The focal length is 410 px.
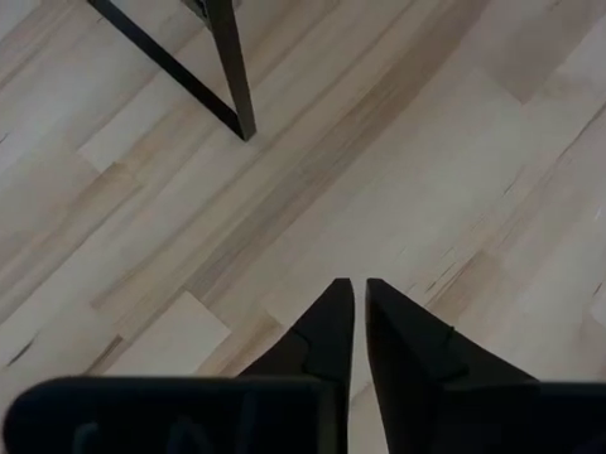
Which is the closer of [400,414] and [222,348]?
[400,414]

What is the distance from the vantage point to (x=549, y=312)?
292 millimetres

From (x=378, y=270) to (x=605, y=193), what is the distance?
190 mm

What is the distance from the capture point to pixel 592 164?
30.4 cm

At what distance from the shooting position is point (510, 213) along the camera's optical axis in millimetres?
297

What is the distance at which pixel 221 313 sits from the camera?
0.280 metres

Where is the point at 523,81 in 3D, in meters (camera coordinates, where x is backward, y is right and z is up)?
(-0.308, 0.171, 0.113)

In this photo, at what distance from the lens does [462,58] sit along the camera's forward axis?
1.007 ft

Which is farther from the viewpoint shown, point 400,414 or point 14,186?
point 14,186

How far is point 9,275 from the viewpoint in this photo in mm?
275

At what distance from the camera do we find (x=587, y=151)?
0.305 meters

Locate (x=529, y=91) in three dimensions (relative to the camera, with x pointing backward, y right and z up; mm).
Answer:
(-307, 175, 105)

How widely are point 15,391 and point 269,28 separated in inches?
11.83

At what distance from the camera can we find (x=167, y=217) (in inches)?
11.19

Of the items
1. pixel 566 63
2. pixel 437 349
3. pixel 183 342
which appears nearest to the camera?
pixel 437 349

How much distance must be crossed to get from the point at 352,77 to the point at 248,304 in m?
0.181

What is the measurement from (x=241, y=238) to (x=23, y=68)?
19.2cm
